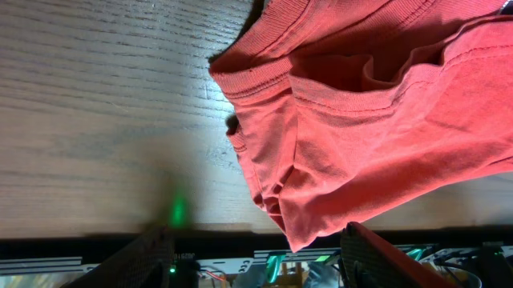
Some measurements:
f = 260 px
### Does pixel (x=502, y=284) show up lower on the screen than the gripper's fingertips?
Yes.

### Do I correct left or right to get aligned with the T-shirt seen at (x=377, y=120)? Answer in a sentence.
Measured against the claw, the T-shirt seen at (x=377, y=120) lies right.

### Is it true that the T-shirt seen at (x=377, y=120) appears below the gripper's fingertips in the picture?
No.

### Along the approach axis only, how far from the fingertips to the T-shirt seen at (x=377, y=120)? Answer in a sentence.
Counting only the direction the gripper points, the T-shirt seen at (x=377, y=120) is ahead of the jaw tips by 6.2 centimetres.

